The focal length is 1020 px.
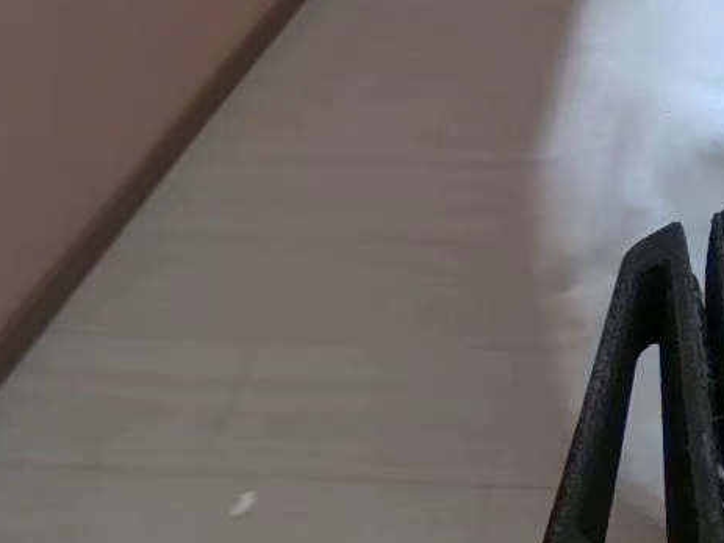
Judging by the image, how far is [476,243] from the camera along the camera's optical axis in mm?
1276

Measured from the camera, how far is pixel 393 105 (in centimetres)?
160.3

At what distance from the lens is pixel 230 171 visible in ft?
4.966

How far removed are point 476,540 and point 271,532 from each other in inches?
7.46

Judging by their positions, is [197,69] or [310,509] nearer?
[310,509]

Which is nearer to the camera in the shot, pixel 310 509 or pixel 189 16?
pixel 310 509

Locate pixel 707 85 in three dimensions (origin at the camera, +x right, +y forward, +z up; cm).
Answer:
(14.0, 39.8, 7.6)

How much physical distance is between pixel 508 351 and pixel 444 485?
0.198 metres

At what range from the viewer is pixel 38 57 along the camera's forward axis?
50.63 inches

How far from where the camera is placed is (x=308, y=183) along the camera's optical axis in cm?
145.8

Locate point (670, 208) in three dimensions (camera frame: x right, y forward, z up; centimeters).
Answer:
(12.6, 40.3, 2.6)

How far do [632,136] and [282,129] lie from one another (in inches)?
47.83

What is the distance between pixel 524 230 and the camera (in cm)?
128.7

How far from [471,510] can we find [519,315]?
0.927 ft

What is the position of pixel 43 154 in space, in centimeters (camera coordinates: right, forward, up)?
(-35.0, 129.3, 13.3)

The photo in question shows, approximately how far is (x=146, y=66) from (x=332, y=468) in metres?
0.716

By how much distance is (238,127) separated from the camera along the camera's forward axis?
5.298 ft

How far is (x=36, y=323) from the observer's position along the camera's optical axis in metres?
1.273

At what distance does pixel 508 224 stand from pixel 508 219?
1.5 centimetres

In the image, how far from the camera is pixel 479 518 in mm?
927
